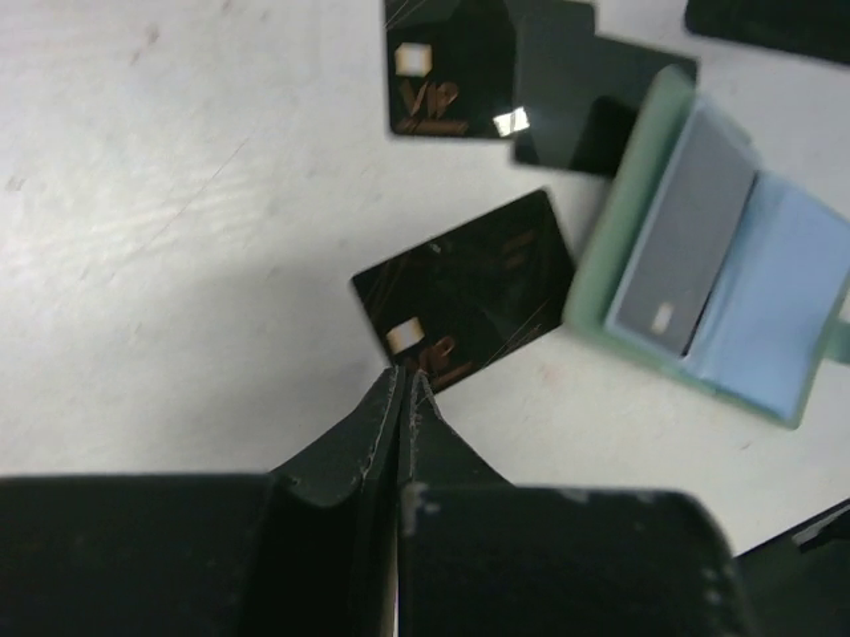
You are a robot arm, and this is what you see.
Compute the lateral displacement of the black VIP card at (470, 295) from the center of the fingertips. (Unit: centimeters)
Roughly 2.2 centimeters right.
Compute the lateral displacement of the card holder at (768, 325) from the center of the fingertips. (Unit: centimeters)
Roughly 16.0 centimeters right.
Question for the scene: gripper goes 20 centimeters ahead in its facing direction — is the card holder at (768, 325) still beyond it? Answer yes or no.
No
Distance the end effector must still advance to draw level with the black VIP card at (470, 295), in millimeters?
Still 51 millimeters.
